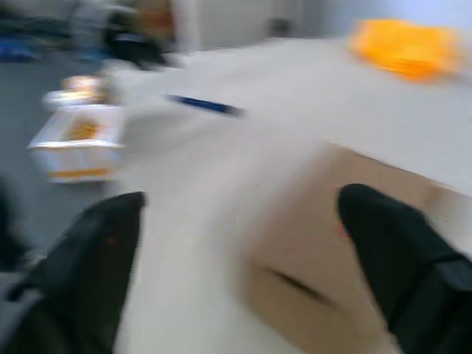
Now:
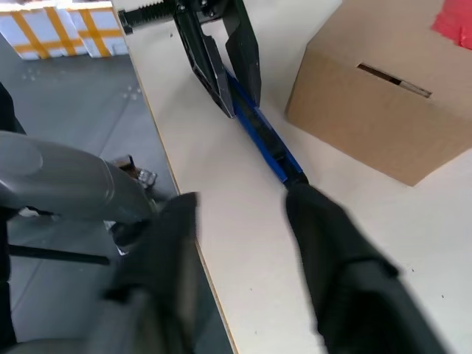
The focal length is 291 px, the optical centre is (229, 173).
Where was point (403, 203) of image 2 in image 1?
out of view
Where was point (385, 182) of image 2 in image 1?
out of view
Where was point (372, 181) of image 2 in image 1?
out of view
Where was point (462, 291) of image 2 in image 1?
out of view
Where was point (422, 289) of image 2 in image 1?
out of view
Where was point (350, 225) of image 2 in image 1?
on the gripper
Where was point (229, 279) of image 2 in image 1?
out of view
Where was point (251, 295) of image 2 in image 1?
out of view
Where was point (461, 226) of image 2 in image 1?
out of view
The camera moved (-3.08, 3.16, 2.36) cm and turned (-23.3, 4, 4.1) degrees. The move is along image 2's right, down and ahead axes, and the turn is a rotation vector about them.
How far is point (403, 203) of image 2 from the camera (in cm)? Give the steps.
Match in image 1: out of view, so can't triangulate
Depth by eye ≈ 20.4 cm
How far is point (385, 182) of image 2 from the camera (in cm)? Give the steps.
Match in image 1: out of view, so can't triangulate
Depth by eye ≈ 21.2 cm
